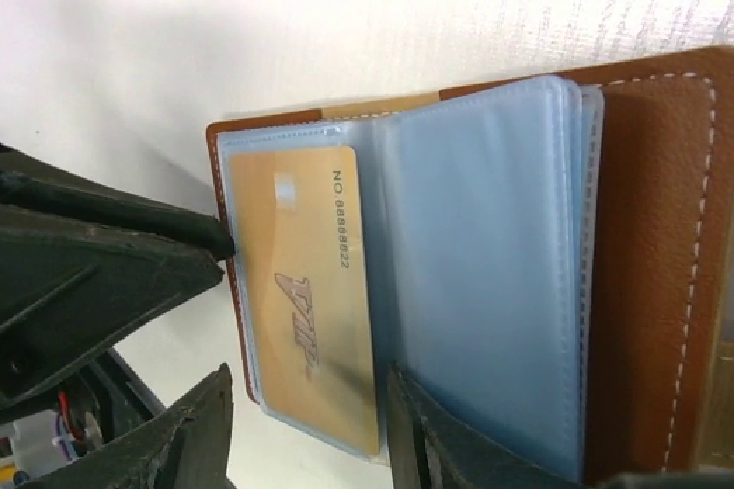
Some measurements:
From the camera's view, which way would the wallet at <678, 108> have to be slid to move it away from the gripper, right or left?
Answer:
right
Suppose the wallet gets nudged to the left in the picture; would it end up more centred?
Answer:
yes
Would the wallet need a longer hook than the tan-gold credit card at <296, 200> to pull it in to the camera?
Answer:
no
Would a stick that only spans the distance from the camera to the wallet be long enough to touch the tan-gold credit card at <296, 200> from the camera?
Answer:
no
